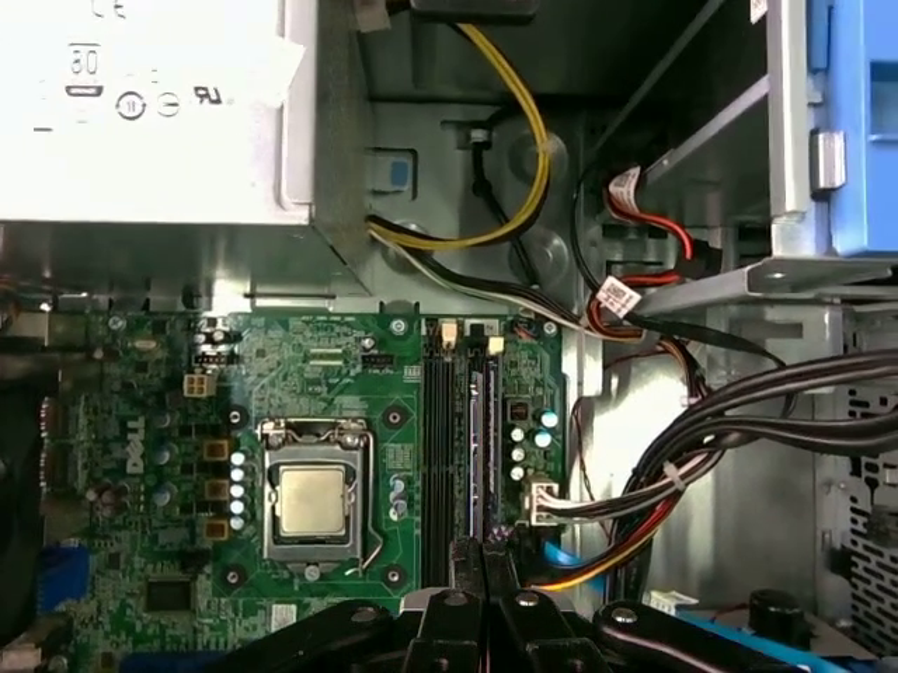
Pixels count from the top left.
1. Relative to the green motherboard located at <270, 466>, how far left/right, up/down and forward/back is the square silver processor located at <310, 508>, using the camera's directions? In centimetres, please. No need to be exact.
right by 2 centimeters; down by 2 centimeters; back by 0 centimeters
2. For the green motherboard located at <270, 466> to reach the location of the green board located at <155, 473>, what distances along the camera's left/right, up/down and forward/back are needed? In centimetres, please. No need to be exact.
left by 6 centimeters; down by 0 centimeters; forward by 0 centimeters
3. Is the 1.7 centimeters opening of the gripper too small for the square silver processor located at <310, 508>? Yes or no?
yes
